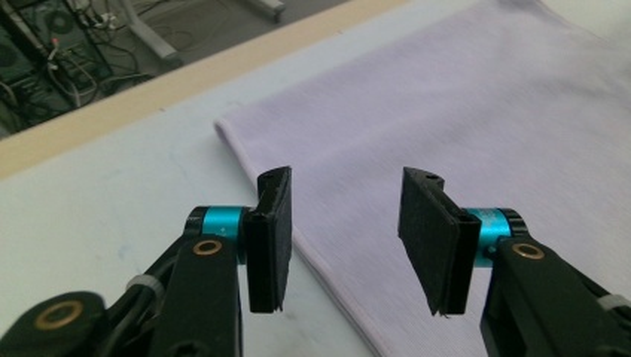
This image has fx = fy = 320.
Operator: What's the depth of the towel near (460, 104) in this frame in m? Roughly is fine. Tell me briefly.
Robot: It's about 0.27 m away.
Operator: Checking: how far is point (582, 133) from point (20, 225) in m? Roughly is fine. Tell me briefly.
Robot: About 0.42 m.
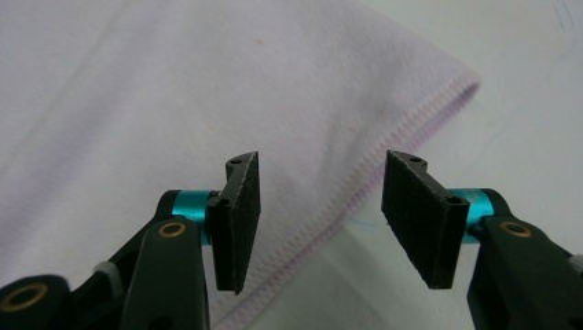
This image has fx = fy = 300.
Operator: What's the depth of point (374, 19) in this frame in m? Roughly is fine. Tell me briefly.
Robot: It's about 0.17 m away.
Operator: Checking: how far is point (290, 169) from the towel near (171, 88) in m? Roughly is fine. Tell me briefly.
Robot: About 0.08 m.
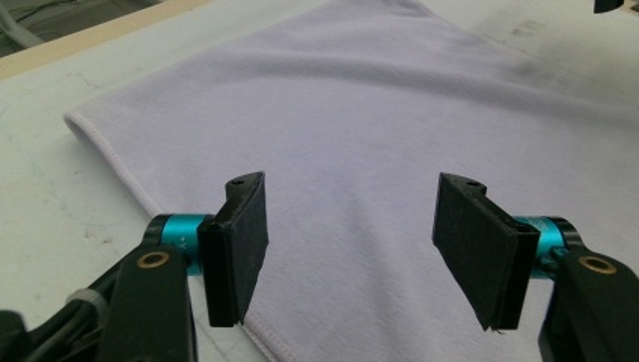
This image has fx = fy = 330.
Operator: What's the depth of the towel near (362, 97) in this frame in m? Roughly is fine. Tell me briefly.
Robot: It's about 0.29 m away.
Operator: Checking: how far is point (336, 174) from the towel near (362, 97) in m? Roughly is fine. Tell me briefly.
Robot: About 0.09 m.
